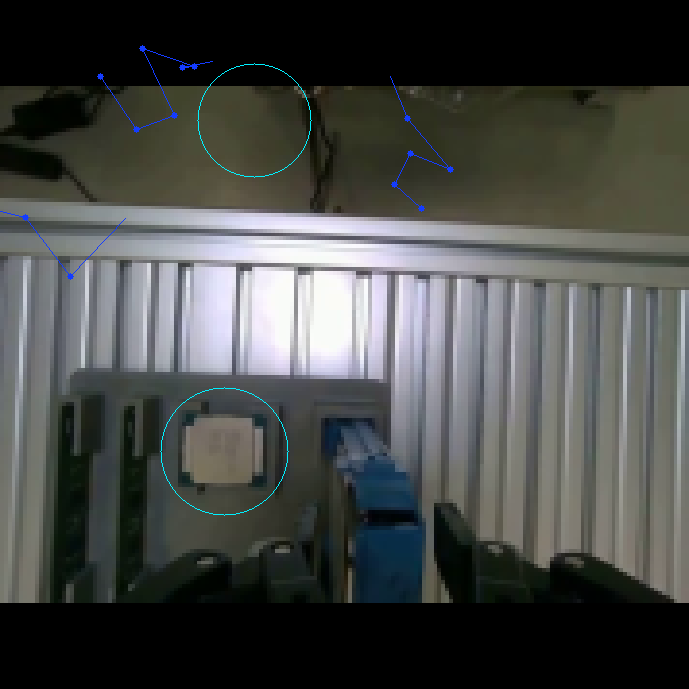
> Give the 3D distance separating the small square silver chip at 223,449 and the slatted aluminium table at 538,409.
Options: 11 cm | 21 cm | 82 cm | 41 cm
21 cm
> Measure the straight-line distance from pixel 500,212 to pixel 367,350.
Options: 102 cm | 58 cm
102 cm
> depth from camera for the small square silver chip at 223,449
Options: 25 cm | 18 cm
25 cm
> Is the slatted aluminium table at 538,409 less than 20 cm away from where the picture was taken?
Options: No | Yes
No
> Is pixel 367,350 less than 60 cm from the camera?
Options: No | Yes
Yes
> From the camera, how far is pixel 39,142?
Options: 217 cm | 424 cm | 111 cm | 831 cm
111 cm
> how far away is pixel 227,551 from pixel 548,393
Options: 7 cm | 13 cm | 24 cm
24 cm
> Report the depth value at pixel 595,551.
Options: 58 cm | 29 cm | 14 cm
29 cm
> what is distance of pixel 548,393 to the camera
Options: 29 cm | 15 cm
29 cm
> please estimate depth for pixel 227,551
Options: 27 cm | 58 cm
27 cm
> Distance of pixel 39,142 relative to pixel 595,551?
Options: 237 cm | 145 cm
145 cm
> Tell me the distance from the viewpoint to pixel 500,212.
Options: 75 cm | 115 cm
115 cm
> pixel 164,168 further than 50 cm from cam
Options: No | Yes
Yes
